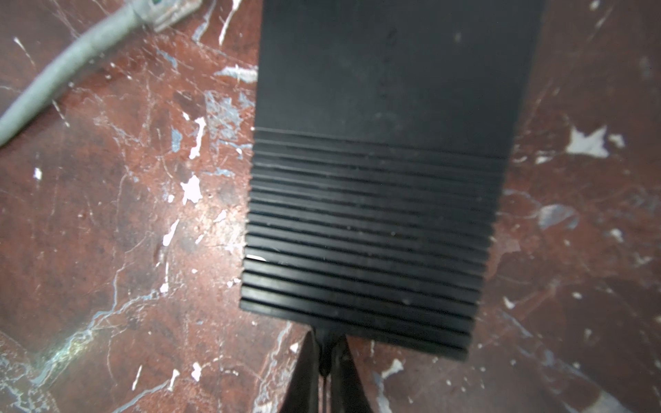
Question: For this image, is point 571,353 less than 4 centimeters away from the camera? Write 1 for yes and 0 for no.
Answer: 0

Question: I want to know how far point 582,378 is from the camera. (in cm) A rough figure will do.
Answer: 8

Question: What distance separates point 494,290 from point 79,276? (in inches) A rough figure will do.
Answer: 7

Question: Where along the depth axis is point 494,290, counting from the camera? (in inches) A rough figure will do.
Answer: 3

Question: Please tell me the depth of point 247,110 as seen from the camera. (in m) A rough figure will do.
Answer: 0.09

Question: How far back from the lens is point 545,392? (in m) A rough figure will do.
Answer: 0.09

